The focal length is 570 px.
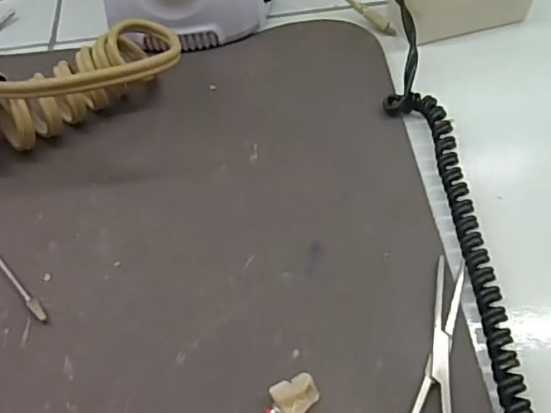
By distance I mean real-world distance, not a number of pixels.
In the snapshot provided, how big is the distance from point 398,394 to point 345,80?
0.18 metres

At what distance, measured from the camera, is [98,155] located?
307 mm

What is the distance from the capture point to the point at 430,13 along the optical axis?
0.34m

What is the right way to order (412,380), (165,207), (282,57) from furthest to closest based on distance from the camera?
(282,57) → (165,207) → (412,380)

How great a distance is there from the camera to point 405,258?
0.857ft

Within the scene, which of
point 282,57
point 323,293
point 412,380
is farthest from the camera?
point 282,57

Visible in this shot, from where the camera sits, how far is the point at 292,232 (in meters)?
0.27

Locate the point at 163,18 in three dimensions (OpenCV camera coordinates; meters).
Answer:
(-0.066, -0.110, 0.329)

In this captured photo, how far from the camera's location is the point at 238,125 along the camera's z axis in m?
0.31

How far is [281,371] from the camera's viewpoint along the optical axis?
232 millimetres

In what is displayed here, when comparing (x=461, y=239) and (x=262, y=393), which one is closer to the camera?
(x=262, y=393)

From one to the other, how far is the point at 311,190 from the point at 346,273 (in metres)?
0.05

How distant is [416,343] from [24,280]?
0.17m

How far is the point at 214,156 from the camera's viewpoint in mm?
302

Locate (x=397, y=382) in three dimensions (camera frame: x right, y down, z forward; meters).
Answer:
(0.047, 0.069, 0.227)

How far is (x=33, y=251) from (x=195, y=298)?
84mm

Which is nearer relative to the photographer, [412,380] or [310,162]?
[412,380]

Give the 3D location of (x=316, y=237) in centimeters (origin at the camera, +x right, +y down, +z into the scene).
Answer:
(1.9, 1.4, 27.2)

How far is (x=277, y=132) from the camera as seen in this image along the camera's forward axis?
1.016 ft

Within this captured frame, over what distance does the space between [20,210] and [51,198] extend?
1.6cm

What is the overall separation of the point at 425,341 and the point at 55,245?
0.573ft

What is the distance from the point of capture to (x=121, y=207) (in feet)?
0.94

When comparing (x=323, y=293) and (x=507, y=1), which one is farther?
(x=507, y=1)
